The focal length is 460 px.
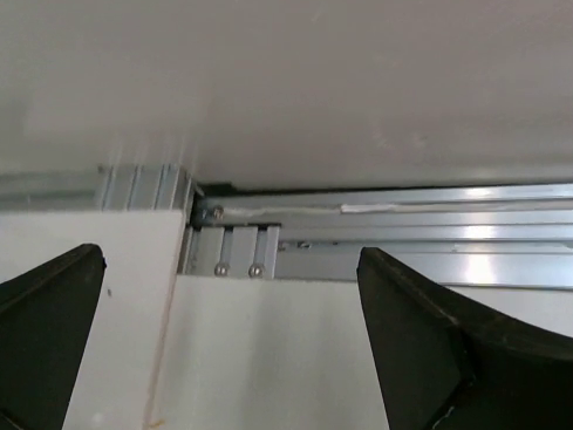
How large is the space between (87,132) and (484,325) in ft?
1.091

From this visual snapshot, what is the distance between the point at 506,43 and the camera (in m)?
0.212

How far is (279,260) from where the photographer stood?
1.141 ft

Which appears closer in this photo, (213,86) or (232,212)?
(213,86)

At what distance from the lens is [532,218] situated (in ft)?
1.026

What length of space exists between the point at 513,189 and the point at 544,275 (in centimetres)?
7.8

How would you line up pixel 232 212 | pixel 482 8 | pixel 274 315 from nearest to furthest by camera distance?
pixel 482 8 < pixel 274 315 < pixel 232 212

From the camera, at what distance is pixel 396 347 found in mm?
116

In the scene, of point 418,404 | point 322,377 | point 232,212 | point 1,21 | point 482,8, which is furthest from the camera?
point 232,212

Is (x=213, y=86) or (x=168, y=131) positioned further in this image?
(x=168, y=131)

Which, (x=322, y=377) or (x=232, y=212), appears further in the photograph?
(x=232, y=212)

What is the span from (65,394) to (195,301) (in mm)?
223

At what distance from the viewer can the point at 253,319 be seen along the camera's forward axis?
32.1 cm

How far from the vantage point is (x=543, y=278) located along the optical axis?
0.910 ft

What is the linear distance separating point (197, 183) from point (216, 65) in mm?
183

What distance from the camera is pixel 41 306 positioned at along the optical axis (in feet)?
0.338

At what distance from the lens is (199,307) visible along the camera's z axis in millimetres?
337

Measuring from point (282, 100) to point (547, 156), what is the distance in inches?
6.78

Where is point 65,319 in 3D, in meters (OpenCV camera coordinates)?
(-0.059, 0.028, 0.117)

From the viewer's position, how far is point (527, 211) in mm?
319

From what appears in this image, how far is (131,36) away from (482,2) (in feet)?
0.538

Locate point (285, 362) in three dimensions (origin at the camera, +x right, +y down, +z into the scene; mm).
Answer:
(-1, 96, 303)

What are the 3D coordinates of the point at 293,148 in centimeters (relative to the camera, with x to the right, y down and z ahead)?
(0.4, -4.8, 33.2)
